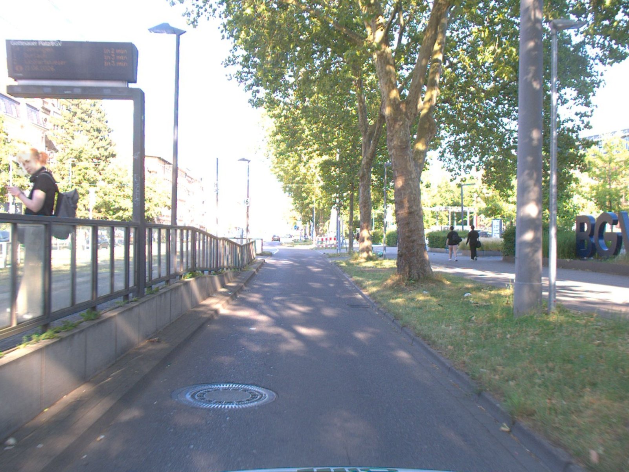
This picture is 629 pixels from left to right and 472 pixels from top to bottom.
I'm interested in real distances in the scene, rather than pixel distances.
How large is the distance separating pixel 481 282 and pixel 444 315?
19.2ft

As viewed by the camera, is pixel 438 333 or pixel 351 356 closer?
pixel 351 356

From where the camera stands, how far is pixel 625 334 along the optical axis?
8047 mm

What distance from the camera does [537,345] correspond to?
7.69 metres

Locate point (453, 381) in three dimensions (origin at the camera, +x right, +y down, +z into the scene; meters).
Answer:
(1.56, 1.54, 7.10)

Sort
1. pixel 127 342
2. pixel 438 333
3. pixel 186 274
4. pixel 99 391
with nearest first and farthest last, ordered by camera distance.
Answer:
pixel 99 391, pixel 127 342, pixel 438 333, pixel 186 274

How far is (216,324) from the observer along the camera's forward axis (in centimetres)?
1103

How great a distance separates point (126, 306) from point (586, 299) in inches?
357

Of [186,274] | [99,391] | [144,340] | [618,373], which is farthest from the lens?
[186,274]

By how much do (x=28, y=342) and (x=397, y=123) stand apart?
13.4 meters

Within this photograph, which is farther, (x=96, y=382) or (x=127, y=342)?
(x=127, y=342)

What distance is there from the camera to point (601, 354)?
23.2 ft

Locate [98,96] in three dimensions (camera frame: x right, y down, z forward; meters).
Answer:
(-2.84, -1.75, 8.33)

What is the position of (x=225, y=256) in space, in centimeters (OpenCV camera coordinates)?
(-258, 56, 1833)

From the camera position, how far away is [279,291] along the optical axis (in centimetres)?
1754

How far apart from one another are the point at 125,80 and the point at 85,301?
11.1 ft

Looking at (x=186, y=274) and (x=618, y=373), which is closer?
(x=618, y=373)

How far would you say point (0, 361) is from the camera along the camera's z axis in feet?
13.9

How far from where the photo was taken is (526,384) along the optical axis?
19.7 feet

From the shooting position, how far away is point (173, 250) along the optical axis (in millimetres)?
10669

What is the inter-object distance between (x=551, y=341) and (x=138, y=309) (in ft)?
16.6

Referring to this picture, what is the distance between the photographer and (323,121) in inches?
1555

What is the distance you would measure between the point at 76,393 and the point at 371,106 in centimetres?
2864
